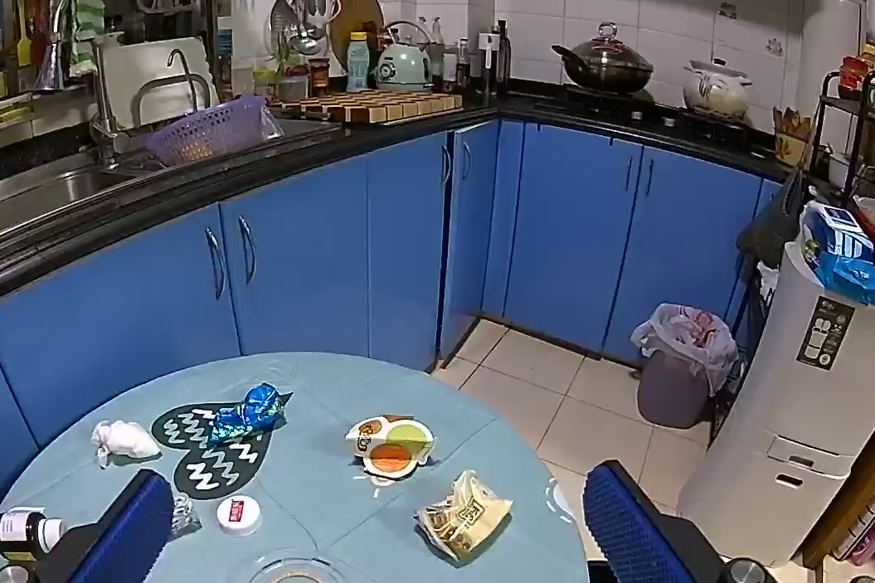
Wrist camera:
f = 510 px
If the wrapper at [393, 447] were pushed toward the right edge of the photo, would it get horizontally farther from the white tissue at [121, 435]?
yes
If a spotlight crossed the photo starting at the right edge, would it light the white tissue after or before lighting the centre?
after
